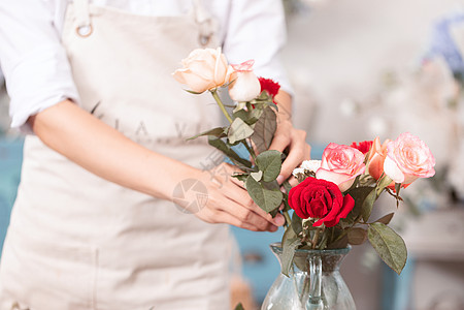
How far away does the pink rose at (204,70) sit from the point where this was shot?
[A] 37 centimetres
[B] 97 centimetres
[C] 60 centimetres
Answer:
B
How far away does the red rose at (320,202) sit from the point where this was shot?
[A] 19 centimetres
[B] 200 centimetres
[C] 92 centimetres
[D] 42 centimetres
Answer:
C
How far away does the surface at (309,183) sit from the point where this was shot?
[A] 142 centimetres
[B] 94 centimetres
Answer:
B
How far away does the surface at (330,154) sit from the point where this was shot?
[A] 96 centimetres
[B] 155 centimetres
[C] 36 centimetres
[D] 59 centimetres
Answer:
A
How far away does the surface at (21,122) sit from the point where this was shot?
[A] 128 centimetres
[B] 230 centimetres
Answer:
A
How far away does the surface at (146,179) sit from the point where this was shot?
[A] 329 centimetres
[B] 545 centimetres
[C] 199 centimetres
[D] 120 centimetres
Answer:
D
Estimate the distance that separates the red rose at (320,202) and the pink rose at (204,70).
[A] 10 centimetres
[B] 39 centimetres
[C] 20 centimetres
[D] 5 centimetres
Answer:
C
